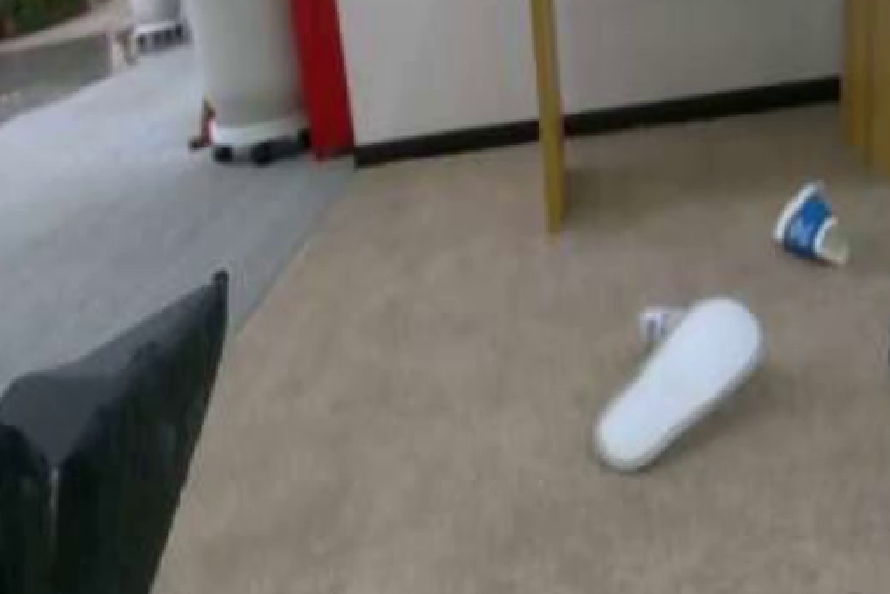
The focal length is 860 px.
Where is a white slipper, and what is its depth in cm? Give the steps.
Location: (709, 355)
Opposite edges: (608, 464), (747, 310)
Span in pixels = √((747 − 608)² + (464 − 310)²) = 207 px
Real span ≈ 23.5 cm
Depth = focal length × real span ÷ span in pixels = 860 × 23.5 ÷ 207 = 97.6 cm
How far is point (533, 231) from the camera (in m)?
1.662
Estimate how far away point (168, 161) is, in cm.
270.3
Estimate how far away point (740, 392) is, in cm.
106.3
